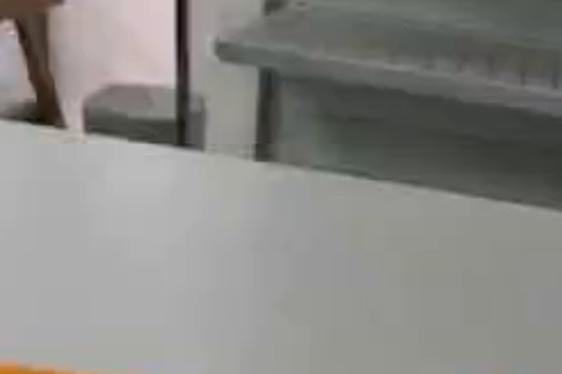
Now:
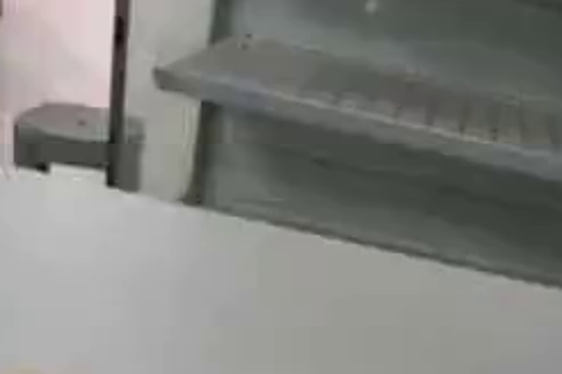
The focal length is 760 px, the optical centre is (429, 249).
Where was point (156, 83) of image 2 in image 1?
[218, 56]
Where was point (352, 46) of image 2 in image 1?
[407, 6]
